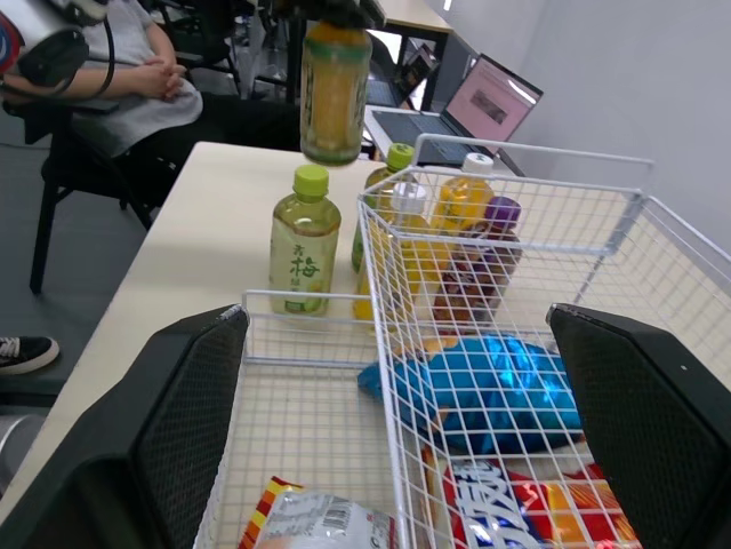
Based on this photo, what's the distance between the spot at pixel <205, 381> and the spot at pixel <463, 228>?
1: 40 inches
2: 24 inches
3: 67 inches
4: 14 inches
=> 4: 14 inches
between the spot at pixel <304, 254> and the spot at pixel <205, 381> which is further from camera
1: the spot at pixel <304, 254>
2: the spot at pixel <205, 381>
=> 1: the spot at pixel <304, 254>
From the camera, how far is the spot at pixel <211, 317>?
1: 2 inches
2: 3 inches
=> 2: 3 inches
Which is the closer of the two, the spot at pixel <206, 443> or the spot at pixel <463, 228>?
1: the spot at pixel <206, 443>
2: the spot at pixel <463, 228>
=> 1: the spot at pixel <206, 443>
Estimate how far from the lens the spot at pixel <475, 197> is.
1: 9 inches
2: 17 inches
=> 2: 17 inches
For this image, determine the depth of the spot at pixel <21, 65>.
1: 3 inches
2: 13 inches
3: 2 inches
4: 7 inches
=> 2: 13 inches
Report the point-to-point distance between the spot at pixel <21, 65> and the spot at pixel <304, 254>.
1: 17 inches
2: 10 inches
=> 2: 10 inches
